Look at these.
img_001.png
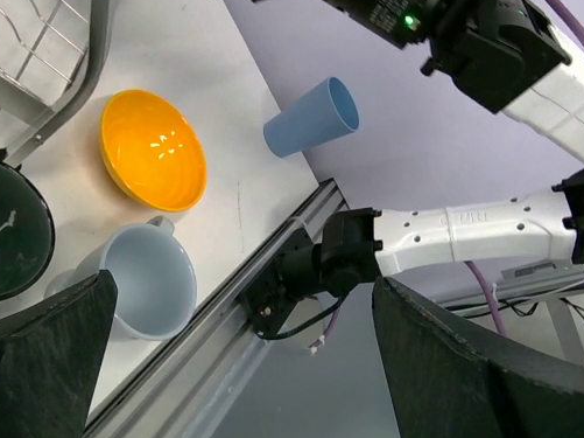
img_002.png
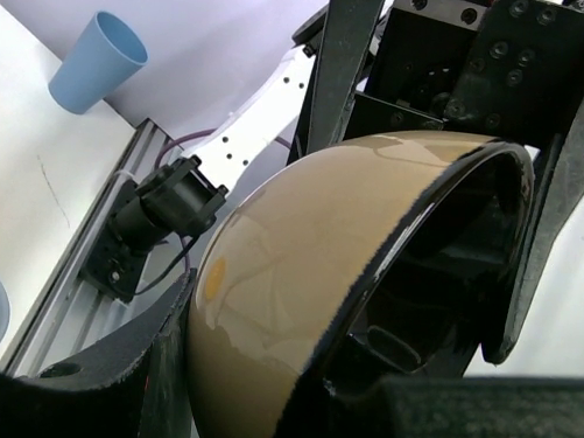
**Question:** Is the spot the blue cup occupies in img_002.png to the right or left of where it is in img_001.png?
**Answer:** left

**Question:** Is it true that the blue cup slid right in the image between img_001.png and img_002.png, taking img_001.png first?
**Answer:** no

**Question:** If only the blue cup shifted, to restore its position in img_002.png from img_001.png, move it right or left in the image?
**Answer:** left

